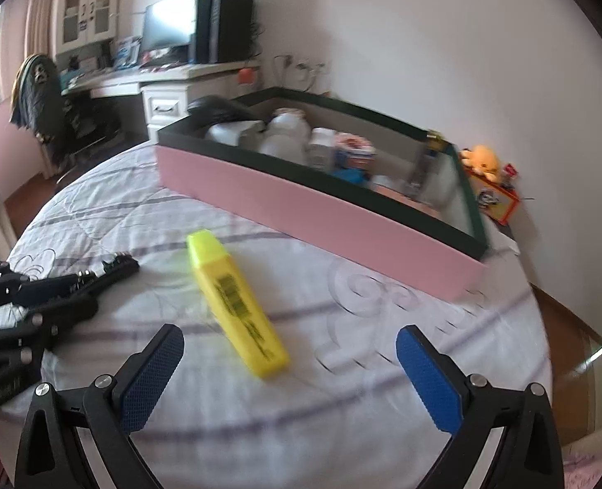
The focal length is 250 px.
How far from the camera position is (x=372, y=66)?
0.95 m

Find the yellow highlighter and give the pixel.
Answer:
[236,303]

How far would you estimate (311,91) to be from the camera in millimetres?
1131

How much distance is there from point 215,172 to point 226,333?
0.12m

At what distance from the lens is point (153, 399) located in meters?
0.07

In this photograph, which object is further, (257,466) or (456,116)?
(456,116)

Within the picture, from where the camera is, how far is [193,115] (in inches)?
8.23

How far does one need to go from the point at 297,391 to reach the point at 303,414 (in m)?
0.01

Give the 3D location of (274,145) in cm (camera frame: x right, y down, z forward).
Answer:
(-2.3, -8.8, 21.4)

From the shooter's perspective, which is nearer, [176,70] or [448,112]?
[176,70]

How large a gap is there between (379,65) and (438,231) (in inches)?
46.15

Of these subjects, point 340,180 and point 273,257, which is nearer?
point 340,180

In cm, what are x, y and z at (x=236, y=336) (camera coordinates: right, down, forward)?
(-3.3, 4.7, 12.2)

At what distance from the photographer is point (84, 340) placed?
0.10m

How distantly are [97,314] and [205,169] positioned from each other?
0.13m

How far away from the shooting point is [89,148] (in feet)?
3.92

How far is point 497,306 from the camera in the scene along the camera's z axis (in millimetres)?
172

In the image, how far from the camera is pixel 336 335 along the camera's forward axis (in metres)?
0.14
